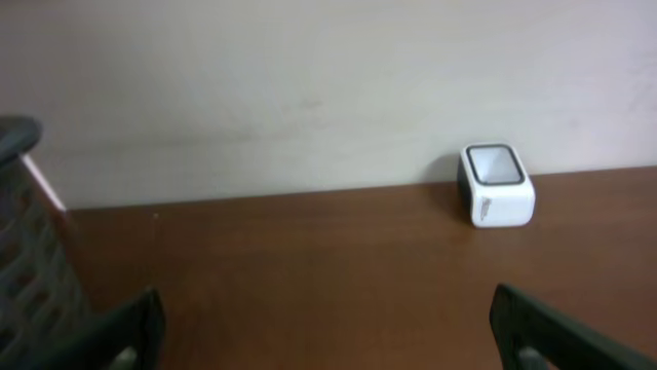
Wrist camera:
Please report the left/right offset of the grey slatted basket near (44, 306) from the gripper. Reply in plain English.
That's 21.9 cm left.
What's the depth of the grey slatted basket near (44, 306) in this frame? Reply in plain English.
Around 25.3 cm.
